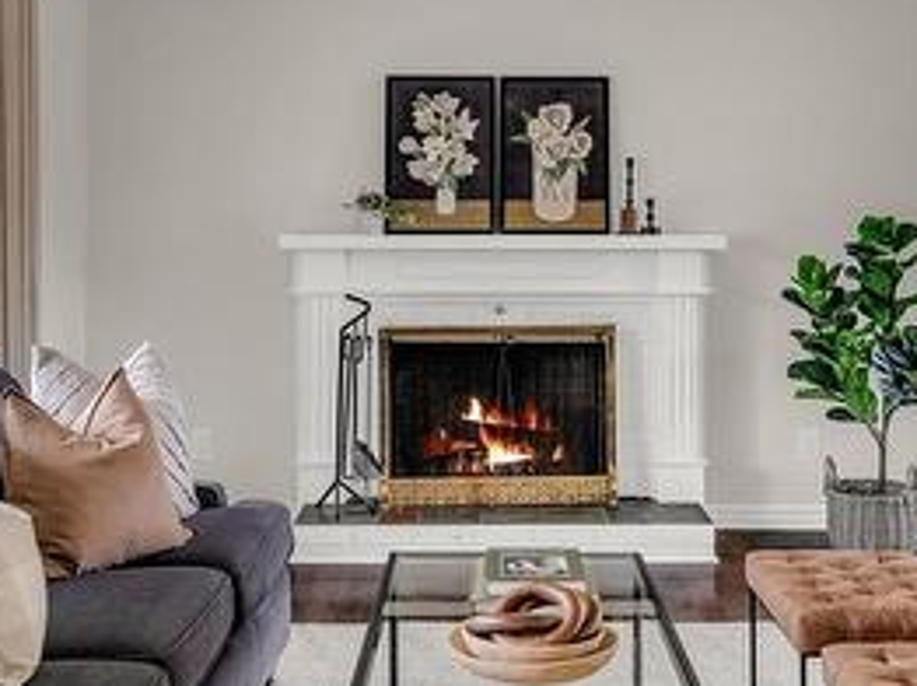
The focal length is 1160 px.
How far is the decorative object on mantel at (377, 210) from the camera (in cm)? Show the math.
Opposite edges: (347, 200), (413, 229)
Physical span ≈ 31.2 cm
Span in the image = √((413 − 347)² + (229 − 200)²) = 72 px
Distance from the camera = focal length × physical span / span in the image = 1160 × 31.2 / 72 = 502.7 cm
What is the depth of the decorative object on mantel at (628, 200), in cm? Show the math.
Opposite edges: (629, 156), (629, 234)
Physical span ≈ 34.1 cm
Span in the image = 234 − 156 = 78 px
Distance from the camera = focal length × physical span / span in the image = 1160 × 34.1 / 78 = 507.1 cm
